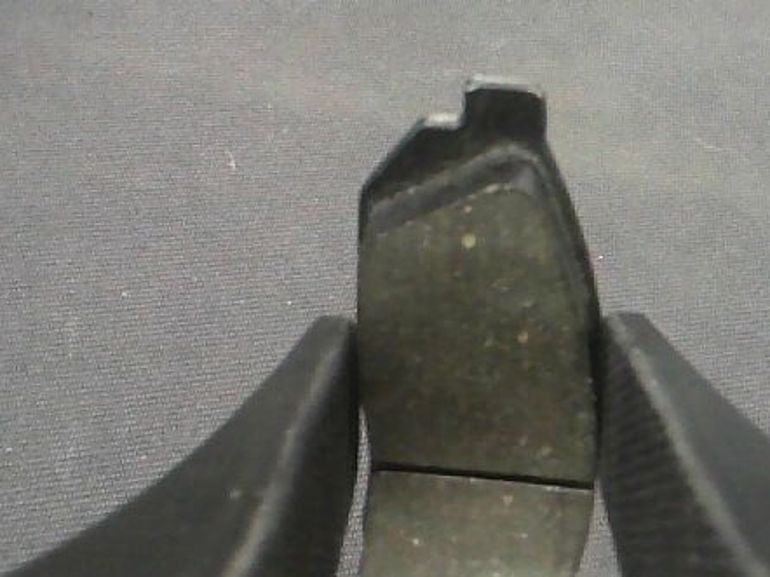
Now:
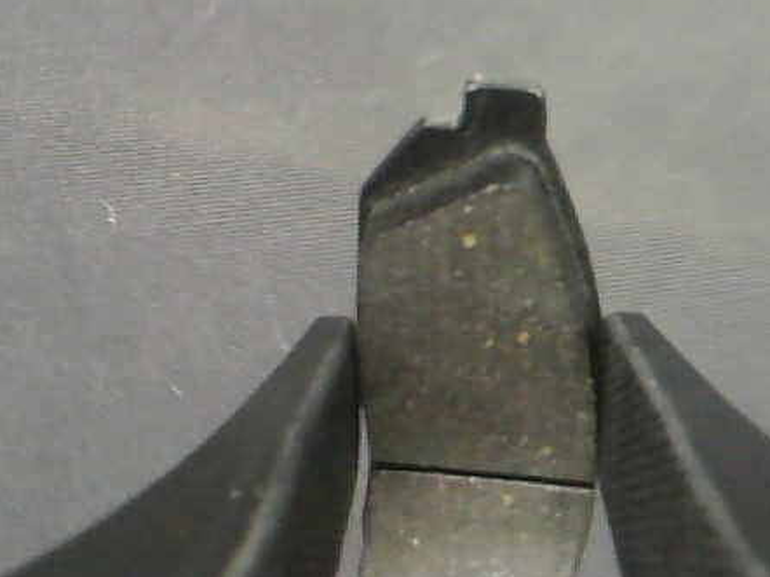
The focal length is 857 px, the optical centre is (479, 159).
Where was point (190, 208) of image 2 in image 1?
[297, 158]
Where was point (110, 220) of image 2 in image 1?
[231, 164]
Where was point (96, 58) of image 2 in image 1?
[215, 34]
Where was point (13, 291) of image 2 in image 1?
[150, 218]
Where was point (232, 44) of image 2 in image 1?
[329, 26]
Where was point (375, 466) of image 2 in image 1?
on the gripper
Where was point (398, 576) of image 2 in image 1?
moved
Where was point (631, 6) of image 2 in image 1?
[676, 6]
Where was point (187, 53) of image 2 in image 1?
[291, 32]
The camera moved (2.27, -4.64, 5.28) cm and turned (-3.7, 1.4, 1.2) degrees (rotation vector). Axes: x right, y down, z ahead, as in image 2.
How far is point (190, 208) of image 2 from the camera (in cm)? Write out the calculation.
Match in image 1: (297, 158)
Lens distortion: small
Without the rotation = (297, 158) rotated by (3.7, -1.4, -1.2) degrees = (274, 106)
Disparity in y = 106 - 208 = -102 px
Pixels from centre = 106 - 159 = -53 px
Depth = (focal length · move down - pixels from centre · move ahead) / disparity = (857 · (-4.64) - (-53) · 5.28) / (-102) = (-3976.48 - (-279.84)) / (-102) = -3696.64 / (-102) = 36.2 cm
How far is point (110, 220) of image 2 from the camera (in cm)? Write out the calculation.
Match in image 1: (231, 164)
Lens distortion: small
Without the rotation = (231, 164) rotated by (3.7, -1.4, -1.2) degrees = (207, 114)
Disparity in y = 114 - 220 = -106 px
Pixels from centre = 114 - 159 = -45 px
Depth = (focal length · move down - pixels from centre · move ahead) / disparity = (857 · (-4.64) - (-45) · 5.28) / (-106) = (-3976.48 - (-237.6)) / (-106) = -3738.88 / (-106) = 35.3 cm
